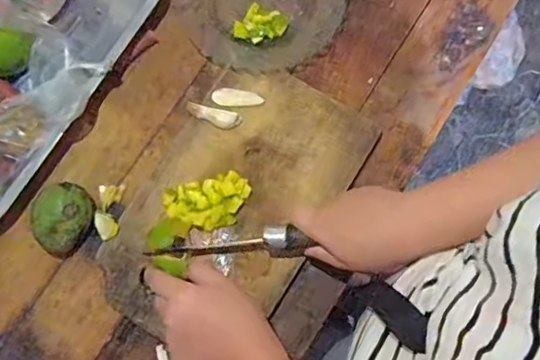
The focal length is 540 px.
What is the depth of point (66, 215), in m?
0.519
